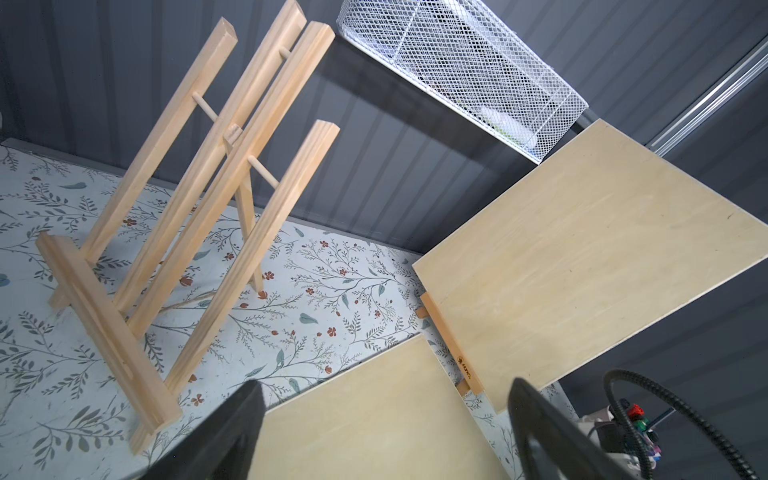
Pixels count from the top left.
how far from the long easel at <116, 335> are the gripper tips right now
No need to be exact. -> 11 inches
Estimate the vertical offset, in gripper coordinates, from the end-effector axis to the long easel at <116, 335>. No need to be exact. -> 4 inches down
